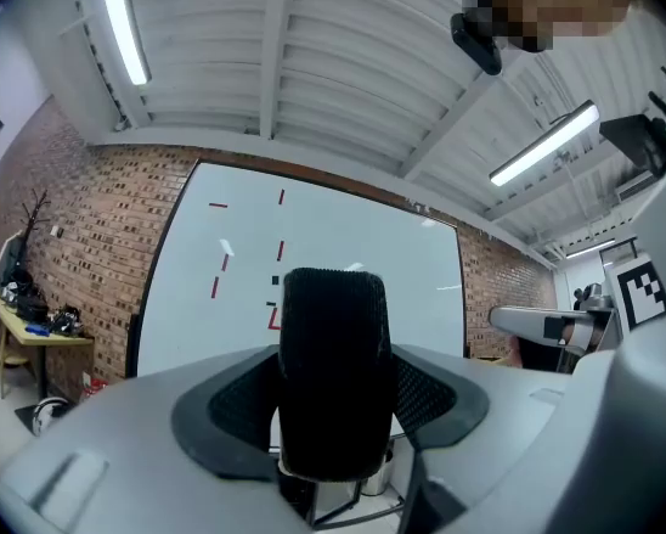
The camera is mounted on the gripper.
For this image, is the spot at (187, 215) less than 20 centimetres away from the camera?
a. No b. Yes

a. No

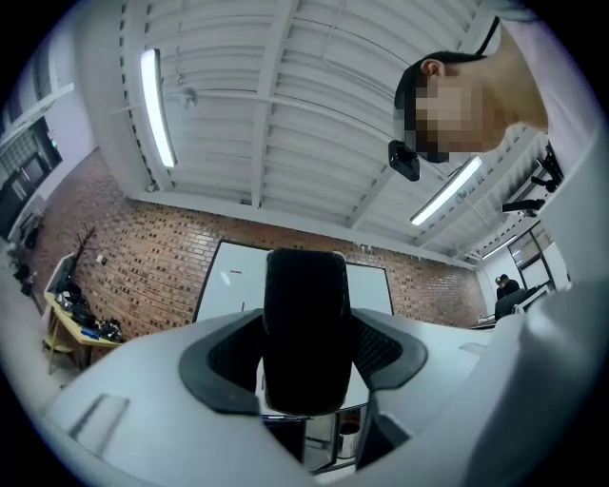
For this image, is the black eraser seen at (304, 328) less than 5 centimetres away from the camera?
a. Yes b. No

b. No

